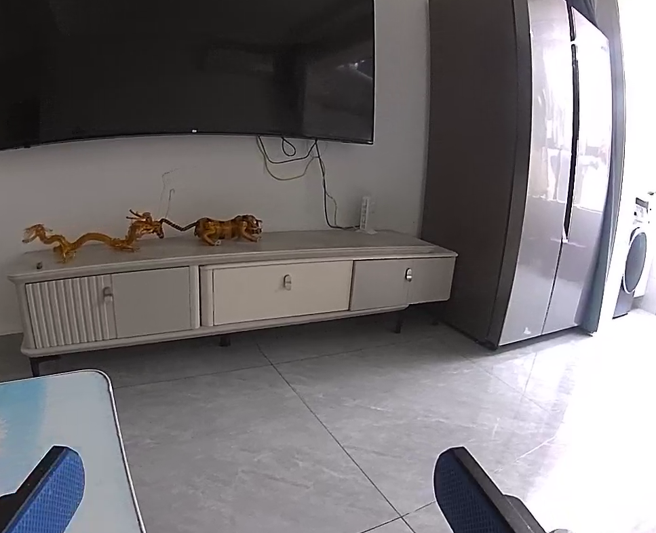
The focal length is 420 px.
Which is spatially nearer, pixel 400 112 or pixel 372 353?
pixel 372 353

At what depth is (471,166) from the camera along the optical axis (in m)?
1.86

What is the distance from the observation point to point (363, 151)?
192.6 centimetres

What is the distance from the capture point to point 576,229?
1.90m

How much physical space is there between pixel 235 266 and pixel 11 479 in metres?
1.18

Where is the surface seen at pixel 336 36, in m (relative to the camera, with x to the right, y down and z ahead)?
(0.073, -1.005, 1.629)

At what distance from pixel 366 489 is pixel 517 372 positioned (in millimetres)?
1031

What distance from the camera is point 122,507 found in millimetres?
275

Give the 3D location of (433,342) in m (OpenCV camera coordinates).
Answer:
(0.490, 0.334, 1.851)

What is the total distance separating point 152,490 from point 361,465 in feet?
1.77

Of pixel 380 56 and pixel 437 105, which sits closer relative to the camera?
pixel 380 56

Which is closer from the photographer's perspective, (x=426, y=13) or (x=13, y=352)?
(x=13, y=352)

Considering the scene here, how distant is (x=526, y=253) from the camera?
1.71m

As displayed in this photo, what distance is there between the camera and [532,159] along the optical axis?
158.4 centimetres

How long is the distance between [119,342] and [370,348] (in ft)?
3.28

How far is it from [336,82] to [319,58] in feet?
0.41

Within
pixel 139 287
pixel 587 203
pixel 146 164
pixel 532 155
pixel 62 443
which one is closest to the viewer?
pixel 62 443

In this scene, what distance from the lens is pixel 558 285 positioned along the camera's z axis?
1932mm

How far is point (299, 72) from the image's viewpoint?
63.01 inches

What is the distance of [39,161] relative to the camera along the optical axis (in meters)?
1.22

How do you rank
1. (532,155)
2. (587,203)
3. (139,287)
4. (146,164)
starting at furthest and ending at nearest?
(587,203), (532,155), (146,164), (139,287)

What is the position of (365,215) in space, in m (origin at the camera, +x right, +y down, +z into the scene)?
(0.179, -0.239, 1.931)

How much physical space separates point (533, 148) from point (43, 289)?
6.297ft
